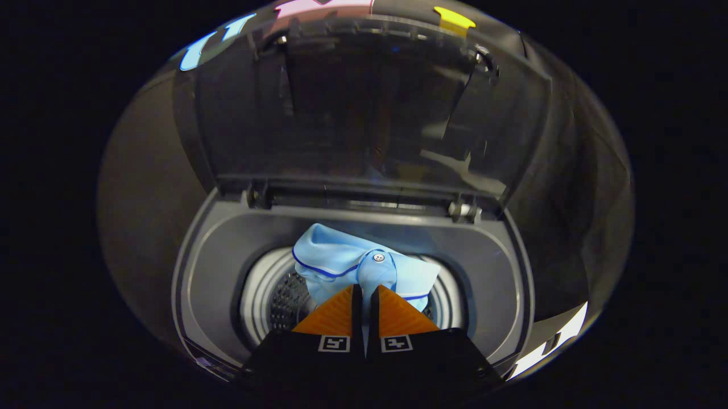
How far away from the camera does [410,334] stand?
6.8 cm

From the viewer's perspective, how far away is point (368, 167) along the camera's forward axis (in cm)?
20.9

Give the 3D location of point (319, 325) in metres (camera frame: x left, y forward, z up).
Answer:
(0.026, 0.082, -0.071)

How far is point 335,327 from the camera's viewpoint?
81mm

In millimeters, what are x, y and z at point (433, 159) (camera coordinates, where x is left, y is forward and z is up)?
(-77, 199, 70)

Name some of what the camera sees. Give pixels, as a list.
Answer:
- light-blue shirt (364, 270)
- tinted lid (364, 108)
- washing machine (211, 267)

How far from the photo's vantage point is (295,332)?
66mm

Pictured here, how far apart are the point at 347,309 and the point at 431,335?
57 millimetres

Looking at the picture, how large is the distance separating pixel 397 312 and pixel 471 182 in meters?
0.205

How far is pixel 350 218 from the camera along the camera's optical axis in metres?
0.190

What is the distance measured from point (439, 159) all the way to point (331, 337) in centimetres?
21.7

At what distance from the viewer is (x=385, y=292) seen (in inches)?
4.89

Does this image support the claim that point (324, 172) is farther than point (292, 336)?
Yes

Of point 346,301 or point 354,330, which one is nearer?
point 354,330

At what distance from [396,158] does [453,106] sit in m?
0.097

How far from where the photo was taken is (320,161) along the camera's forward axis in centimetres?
20.3

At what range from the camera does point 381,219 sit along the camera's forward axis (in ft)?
0.635

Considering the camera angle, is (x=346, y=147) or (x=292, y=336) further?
(x=346, y=147)
